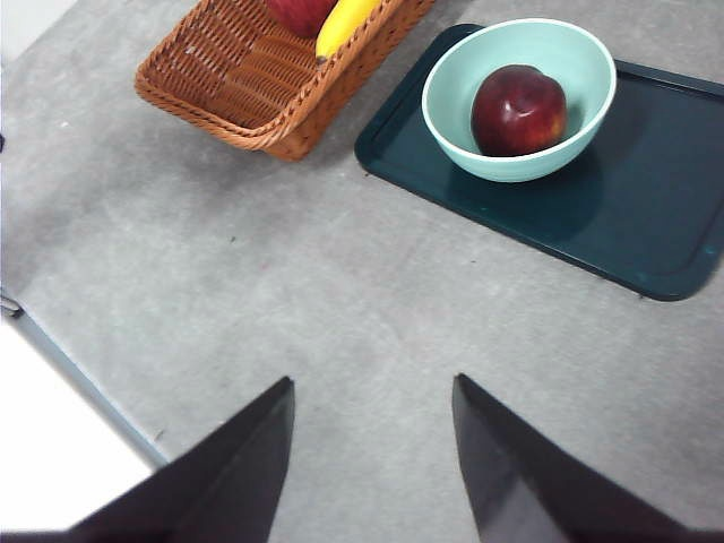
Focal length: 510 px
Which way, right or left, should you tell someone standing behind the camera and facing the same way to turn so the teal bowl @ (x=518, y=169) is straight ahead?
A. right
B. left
A
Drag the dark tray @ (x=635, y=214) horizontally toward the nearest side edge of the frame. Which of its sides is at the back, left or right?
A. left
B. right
A
